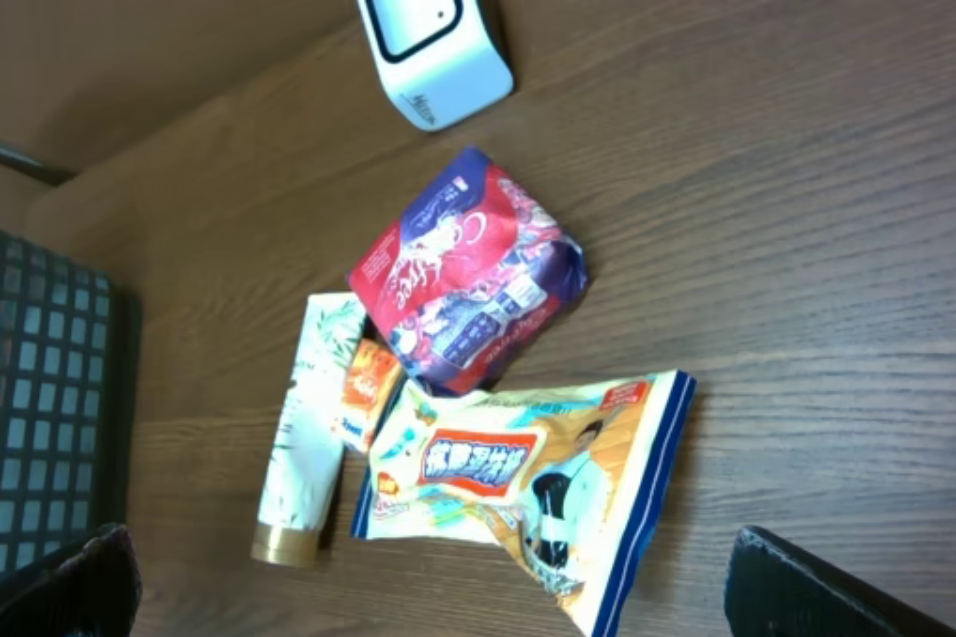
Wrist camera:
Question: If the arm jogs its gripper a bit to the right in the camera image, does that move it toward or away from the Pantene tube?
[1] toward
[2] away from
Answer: 2

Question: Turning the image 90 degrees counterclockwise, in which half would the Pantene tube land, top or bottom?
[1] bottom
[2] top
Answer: 1

